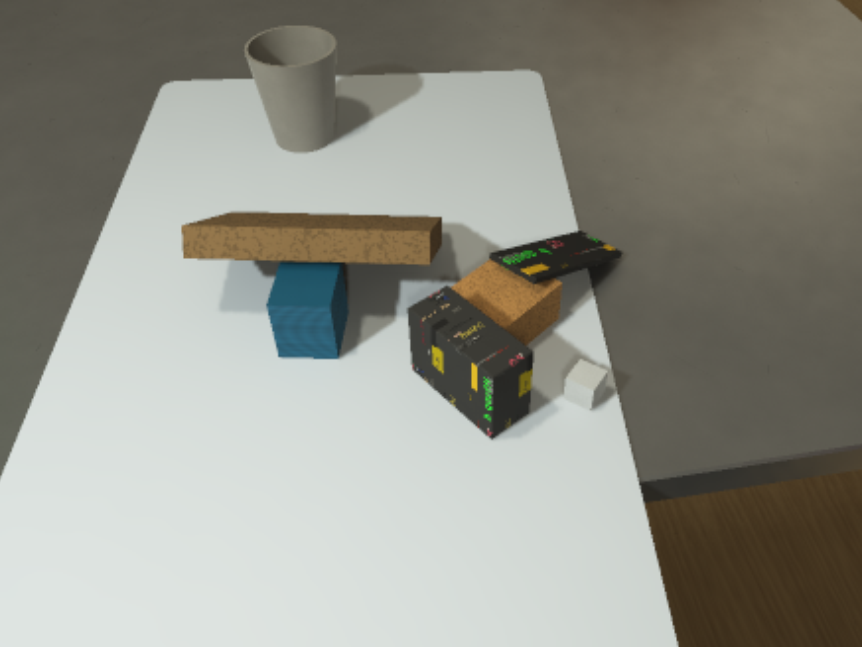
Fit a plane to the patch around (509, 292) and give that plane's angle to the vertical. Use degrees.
90

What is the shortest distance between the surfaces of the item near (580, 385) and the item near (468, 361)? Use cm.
2.6

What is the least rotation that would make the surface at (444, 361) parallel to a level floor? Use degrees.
90

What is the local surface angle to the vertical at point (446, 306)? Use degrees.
90

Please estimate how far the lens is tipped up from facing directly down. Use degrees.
46

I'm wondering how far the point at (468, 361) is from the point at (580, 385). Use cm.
8.0

